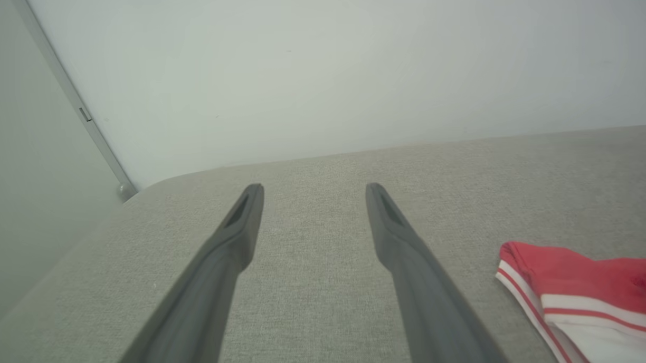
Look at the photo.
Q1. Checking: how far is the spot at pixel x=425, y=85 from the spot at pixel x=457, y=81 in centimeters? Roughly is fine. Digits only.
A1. 7

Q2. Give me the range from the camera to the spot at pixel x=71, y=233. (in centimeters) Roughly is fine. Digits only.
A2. 60

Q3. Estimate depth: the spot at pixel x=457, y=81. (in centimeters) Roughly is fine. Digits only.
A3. 53

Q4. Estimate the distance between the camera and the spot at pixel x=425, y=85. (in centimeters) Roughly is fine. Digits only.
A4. 54

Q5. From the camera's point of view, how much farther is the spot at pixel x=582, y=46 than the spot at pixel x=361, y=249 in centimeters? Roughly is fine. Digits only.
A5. 23

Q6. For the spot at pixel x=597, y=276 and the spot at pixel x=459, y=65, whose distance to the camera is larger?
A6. spot at pixel x=459, y=65

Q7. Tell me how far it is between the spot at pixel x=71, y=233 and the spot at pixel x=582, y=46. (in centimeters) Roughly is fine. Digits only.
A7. 120

